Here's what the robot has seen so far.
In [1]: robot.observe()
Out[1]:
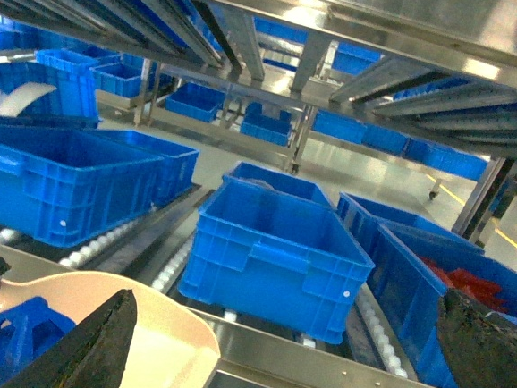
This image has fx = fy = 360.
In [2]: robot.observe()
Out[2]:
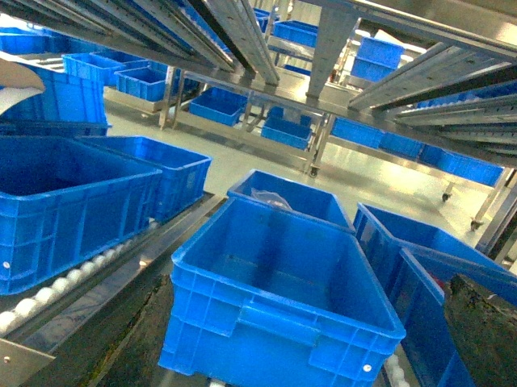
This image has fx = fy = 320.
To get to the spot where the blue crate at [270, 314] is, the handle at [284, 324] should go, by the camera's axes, 1.8cm left, 1.5cm up and 0.5cm back.
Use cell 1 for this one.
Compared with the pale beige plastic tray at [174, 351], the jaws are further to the right in the image.
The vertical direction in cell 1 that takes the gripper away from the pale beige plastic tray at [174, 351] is up.
